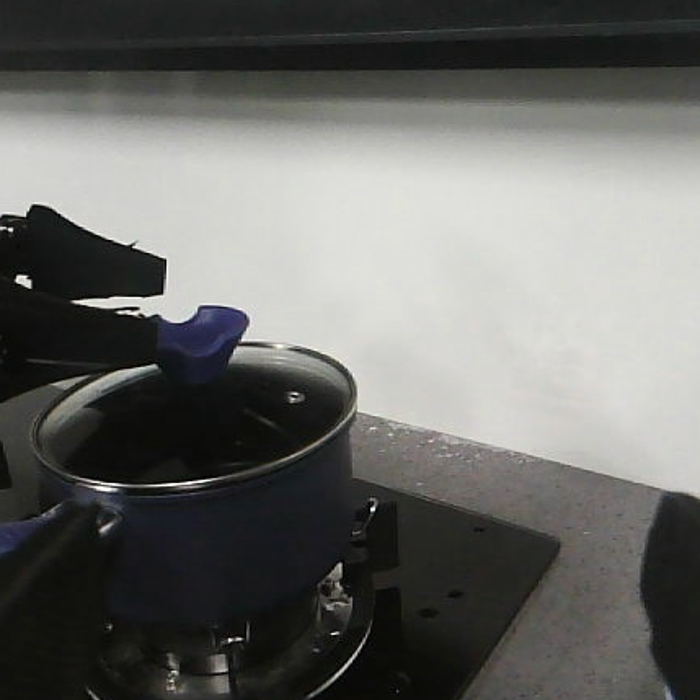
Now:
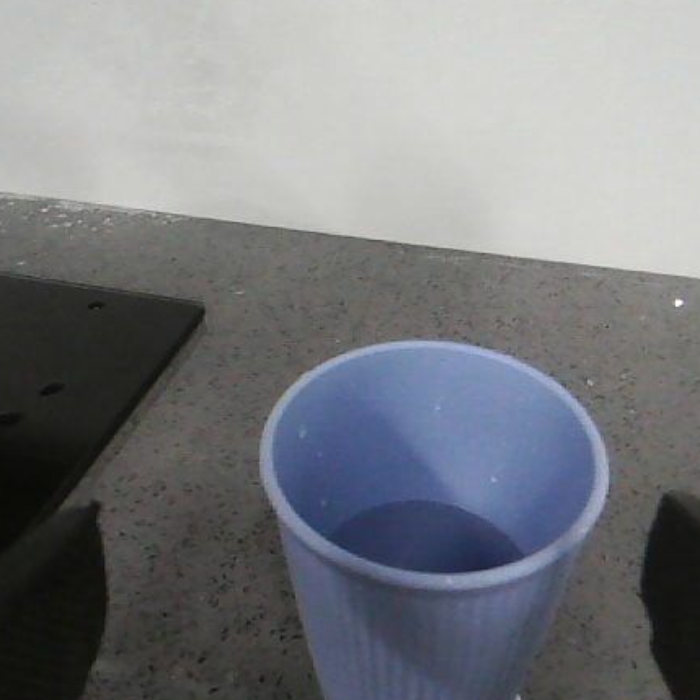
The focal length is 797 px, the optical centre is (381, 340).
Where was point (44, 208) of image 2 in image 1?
[431, 439]
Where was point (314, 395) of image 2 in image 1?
hidden
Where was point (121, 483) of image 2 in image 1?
[509, 679]
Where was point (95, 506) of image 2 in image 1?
[492, 694]
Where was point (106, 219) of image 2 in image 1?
[477, 454]
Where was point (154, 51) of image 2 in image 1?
[535, 340]
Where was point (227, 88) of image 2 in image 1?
[587, 370]
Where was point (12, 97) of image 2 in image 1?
[423, 360]
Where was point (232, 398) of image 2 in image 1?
[587, 625]
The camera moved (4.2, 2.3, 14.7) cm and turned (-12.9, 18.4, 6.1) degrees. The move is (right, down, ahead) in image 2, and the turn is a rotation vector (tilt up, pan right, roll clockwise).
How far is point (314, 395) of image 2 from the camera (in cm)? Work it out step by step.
Match in image 1: hidden, so can't triangulate
Depth by eye ~ 21.7 cm
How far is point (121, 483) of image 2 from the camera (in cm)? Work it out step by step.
Match in image 1: (509, 679)
Lens distortion: small
Corrected for the turn = (509, 679) rotated by (12.9, -18.4, -6.1) degrees = (274, 480)
Parallax in x = 274 - 121 = 153 px
Pixels from centre = 274 - 381 = -107 px
Depth = (focal length * move right - pixels from centre * move ahead) / parallax = (797 * 4.2 - (-107) * 14.7) / 153 = (3347.4 - (-1572.9)) / 153 = 4920.3 / 153 = 32.2 cm
